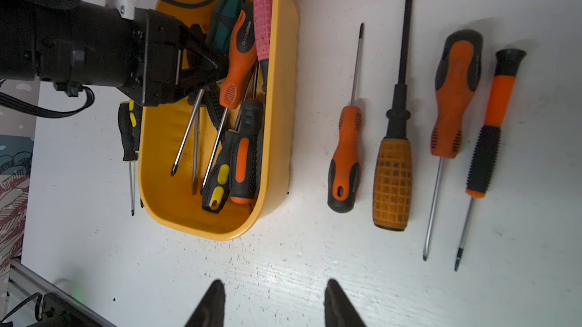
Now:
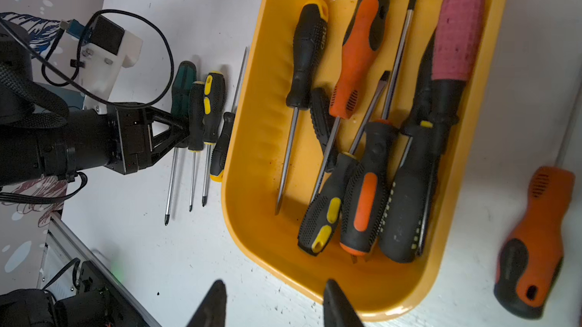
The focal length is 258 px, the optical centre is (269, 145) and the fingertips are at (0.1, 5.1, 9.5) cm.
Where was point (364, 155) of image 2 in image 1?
[240, 127]
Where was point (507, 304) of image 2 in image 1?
[332, 206]
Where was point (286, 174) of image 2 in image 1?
[199, 160]
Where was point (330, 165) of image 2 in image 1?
[220, 141]
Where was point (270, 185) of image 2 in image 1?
[188, 172]
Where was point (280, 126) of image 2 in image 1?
[186, 122]
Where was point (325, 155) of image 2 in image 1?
[218, 135]
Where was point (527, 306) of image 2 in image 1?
[339, 202]
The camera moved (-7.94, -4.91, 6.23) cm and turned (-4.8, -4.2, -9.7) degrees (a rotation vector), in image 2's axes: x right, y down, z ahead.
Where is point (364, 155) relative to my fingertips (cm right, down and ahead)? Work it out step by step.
Same point in image 1: (240, 127)
Lens distortion: small
Corrected for the turn = (240, 127) rotated by (4.8, 4.2, 9.7) degrees = (264, 102)
Shift in x = 264 - 364 = -100 px
Pixels from centre = 264 - 269 = -5 px
Depth = (focal length * move right - pixels from centre * move ahead) / shift = (258 * (-7.94) - (-5) * 6.23) / (-100) = (-2048.52 - (-31.15)) / (-100) = -2017.37 / (-100) = 20.2 cm
Right of the camera = (x - centre x) * depth / focal length = (364 - 269) * 20.2 / 258 = 7.4 cm
Down from the camera = (y - centre y) * depth / focal length = (155 - 145) * 20.2 / 258 = 0.8 cm
Offset = (right, down, depth) - fingertips = (7.4, 0.8, 20.2) - (0.1, 5.1, 9.5) = (7.3, -4.3, 10.7) cm
Between the fingers? no
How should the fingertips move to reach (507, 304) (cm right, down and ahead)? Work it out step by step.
Same point in image 1: (332, 206)
Lens distortion: small
Corrected for the turn = (332, 206) rotated by (4.8, 4.2, 9.7) degrees = (342, 196)
Shift in x = 342 - 507 = -165 px
Pixels from centre = 342 - 269 = 73 px
Depth = (focal length * move right - pixels from centre * move ahead) / shift = (258 * (-7.94) - 73 * 6.23) / (-165) = (-2048.52 - 454.79) / (-165) = -2503.31 / (-165) = 15.2 cm
Right of the camera: about 14.1 cm
Down from the camera: about 8.8 cm
Offset = (right, down, depth) - fingertips = (14.1, 8.8, 15.2) - (0.1, 5.1, 9.5) = (14.0, 3.7, 5.7) cm
Between the fingers? no
